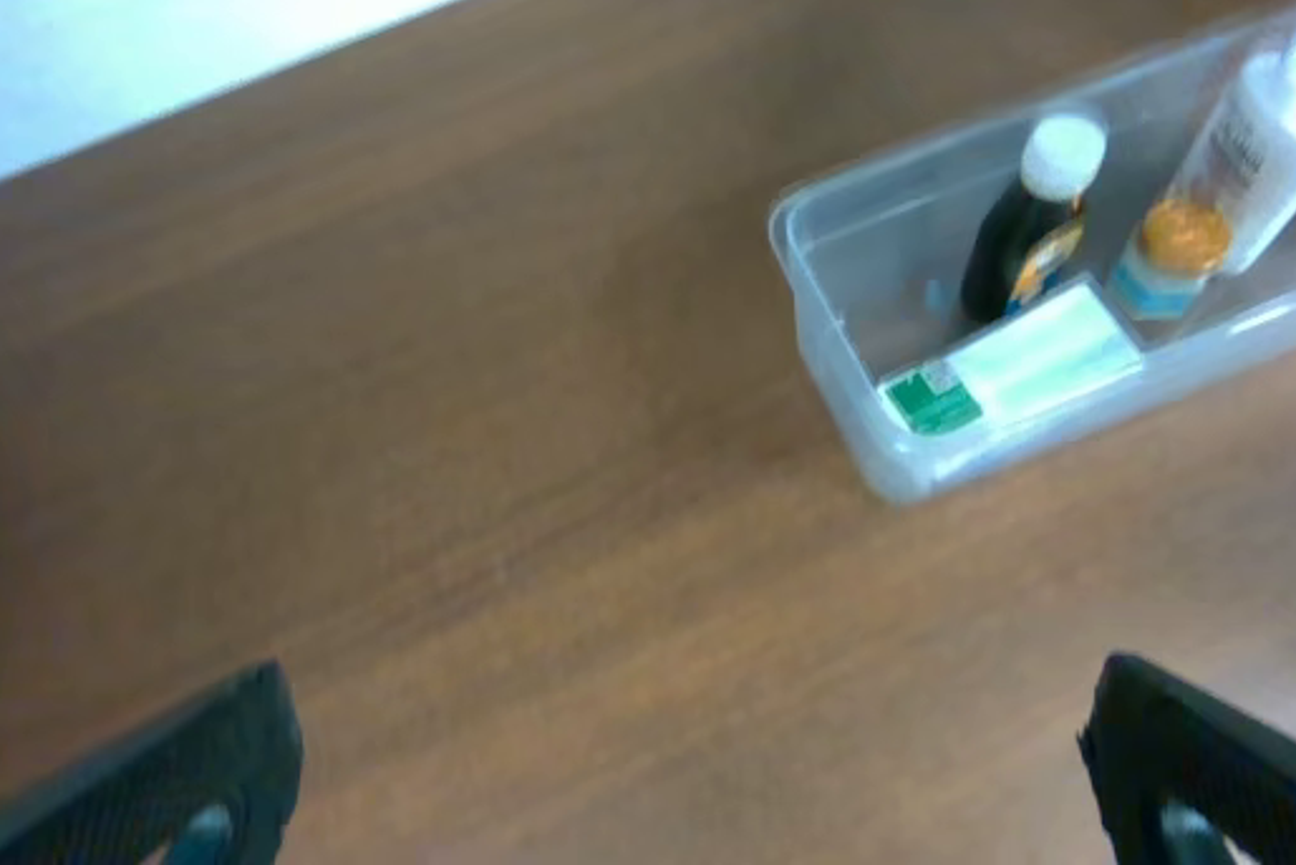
**Question:** Would the gold lid sit on the right once the photo is rotated through 180 degrees?
**Answer:** no

**Question:** In which direction, left or right, would the gold lid travel across the frame if it were taken away from the middle?
**Answer:** right

**Question:** With x set to the white cap @ 1065,147's center column, would img[:, :x] contain the white bottle @ 1272,145's center?
**Answer:** no

**Question:** Which image half, left or right, should the arm drop a lid in so it is on the other side from the white cap @ 1065,147?
**Answer:** left

